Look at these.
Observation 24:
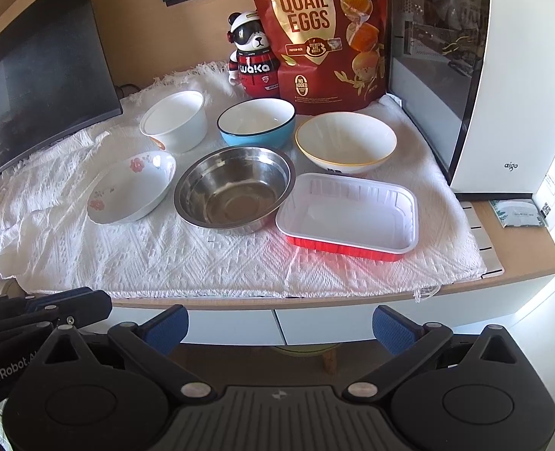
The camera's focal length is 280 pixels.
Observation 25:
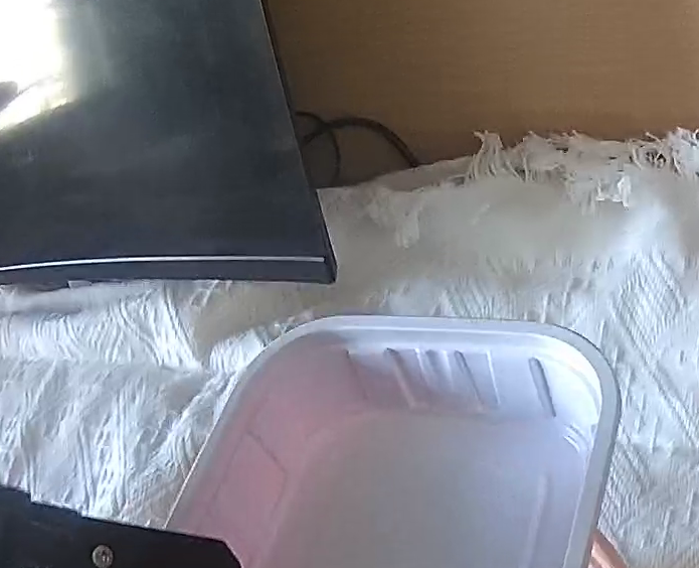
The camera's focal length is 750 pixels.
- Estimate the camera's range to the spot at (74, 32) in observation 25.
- Roughly 44 cm from the viewpoint.
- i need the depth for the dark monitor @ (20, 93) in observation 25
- Estimated at 49 cm.
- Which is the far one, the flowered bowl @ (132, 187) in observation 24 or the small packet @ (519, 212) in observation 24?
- The flowered bowl is farther.
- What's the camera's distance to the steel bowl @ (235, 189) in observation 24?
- I'd say 45 cm.
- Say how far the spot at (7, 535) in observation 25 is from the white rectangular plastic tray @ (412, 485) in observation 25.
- 10 cm or so.
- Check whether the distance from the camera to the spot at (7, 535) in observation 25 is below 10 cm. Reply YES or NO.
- NO
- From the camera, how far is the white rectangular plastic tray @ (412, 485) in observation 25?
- I'd estimate 19 cm.
